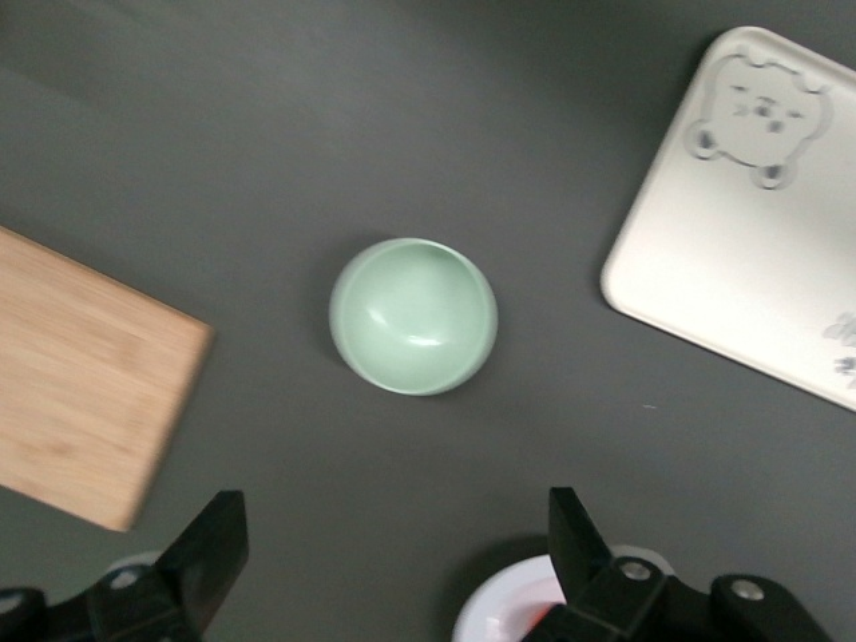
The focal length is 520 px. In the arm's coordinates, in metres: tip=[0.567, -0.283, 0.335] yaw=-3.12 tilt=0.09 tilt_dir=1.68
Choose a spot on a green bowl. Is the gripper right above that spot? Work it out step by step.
Green bowl: pixel (411, 304)
Where the gripper would land: (418, 330)
Error right in the image ≈ -0.005 m
Error up in the image ≈ 0.024 m
Image right, in the arm's axes = (cos(yaw), sin(yaw)) = (cos(-3.12), sin(-3.12)) = (-1.000, -0.022)
Image up, in the arm's axes = (-sin(yaw), cos(yaw)) = (0.022, -1.000)
Move = error right · image right + error up · image up = -0.005 · (-1.000, -0.022) + 0.024 · (0.022, -1.000) = (0.006, -0.024) m
Target = tip + move = (0.567, -0.283) + (0.006, -0.024) = (0.573, -0.307) m
Distance to move = √(0.006² + (-0.024)²) = 0.025 m
Lined up (within 0.02 m)? 0.025 ≥ 0.02, so no
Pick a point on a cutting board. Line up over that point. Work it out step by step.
Cutting board: pixel (99, 361)
Where the gripper would land: (418, 330)
Error right in the image ≈ -0.303 m
Error up in the image ≈ -0.022 m
Image right, in the arm's axes = (cos(yaw), sin(yaw)) = (cos(-3.12), sin(-3.12)) = (-1.000, -0.022)
Image up, in the arm's axes = (-sin(yaw), cos(yaw)) = (0.022, -1.000)
Move = error right · image right + error up · image up = -0.303 · (-1.000, -0.022) + (-0.022) · (0.022, -1.000) = (0.303, 0.029) m
Target = tip + move = (0.567, -0.283) + (0.303, 0.029) = (0.870, -0.254) m
Distance to move = √(0.303² + 0.029²) = 0.304 m
Lined up already (within 0.02 m)? 0.304 ≥ 0.02, so no
